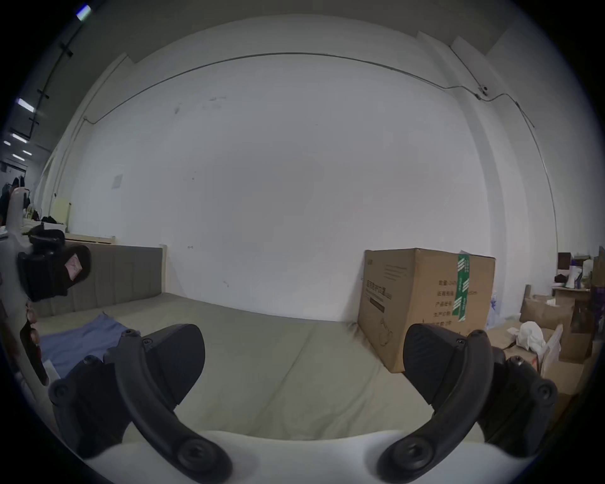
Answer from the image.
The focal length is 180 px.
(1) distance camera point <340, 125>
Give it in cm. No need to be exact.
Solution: 121
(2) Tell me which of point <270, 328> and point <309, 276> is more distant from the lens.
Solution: point <309, 276>
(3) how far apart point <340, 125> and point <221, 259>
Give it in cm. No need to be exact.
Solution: 135
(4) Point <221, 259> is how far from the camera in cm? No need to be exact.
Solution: 117
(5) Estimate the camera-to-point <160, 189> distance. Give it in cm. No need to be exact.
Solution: 123
